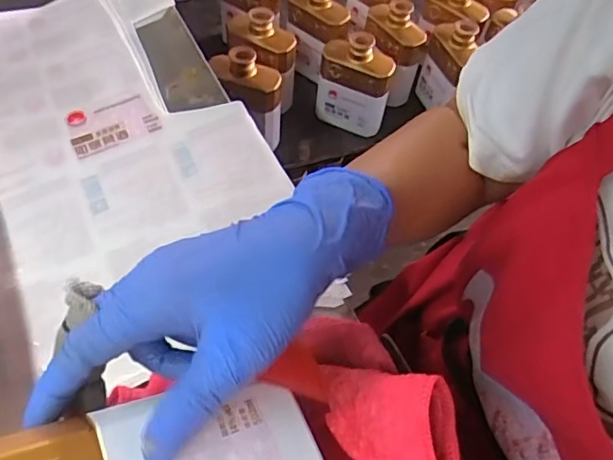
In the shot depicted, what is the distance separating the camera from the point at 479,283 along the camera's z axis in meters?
0.380

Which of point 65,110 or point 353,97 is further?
point 353,97

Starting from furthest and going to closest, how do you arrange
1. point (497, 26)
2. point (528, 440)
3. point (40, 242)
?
point (497, 26)
point (40, 242)
point (528, 440)

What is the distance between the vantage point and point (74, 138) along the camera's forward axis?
45.5 centimetres

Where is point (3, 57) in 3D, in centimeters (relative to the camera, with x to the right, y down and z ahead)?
(-27.6, -15.7, 50.3)

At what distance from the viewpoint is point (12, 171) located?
0.437 meters

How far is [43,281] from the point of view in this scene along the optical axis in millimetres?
389

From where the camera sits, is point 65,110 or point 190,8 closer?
point 65,110

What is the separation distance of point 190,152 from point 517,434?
1.044 ft

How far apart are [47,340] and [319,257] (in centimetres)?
22.7

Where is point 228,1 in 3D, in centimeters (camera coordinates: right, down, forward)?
(-13.7, -39.9, 96.2)

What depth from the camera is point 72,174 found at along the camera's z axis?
439 mm

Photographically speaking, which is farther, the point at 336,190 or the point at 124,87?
the point at 124,87

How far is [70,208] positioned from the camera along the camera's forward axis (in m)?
0.423

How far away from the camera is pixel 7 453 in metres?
0.193

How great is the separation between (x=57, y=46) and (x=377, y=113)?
0.531 metres

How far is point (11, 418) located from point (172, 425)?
185mm

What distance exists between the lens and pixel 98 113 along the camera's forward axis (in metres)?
0.469

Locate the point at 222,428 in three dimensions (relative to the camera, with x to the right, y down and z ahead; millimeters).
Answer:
(-36, 84, 234)

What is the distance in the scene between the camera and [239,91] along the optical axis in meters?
0.786

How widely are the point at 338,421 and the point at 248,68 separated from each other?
621 mm

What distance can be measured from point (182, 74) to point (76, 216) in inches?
6.60

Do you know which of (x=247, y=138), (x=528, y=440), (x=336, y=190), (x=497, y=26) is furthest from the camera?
(x=497, y=26)
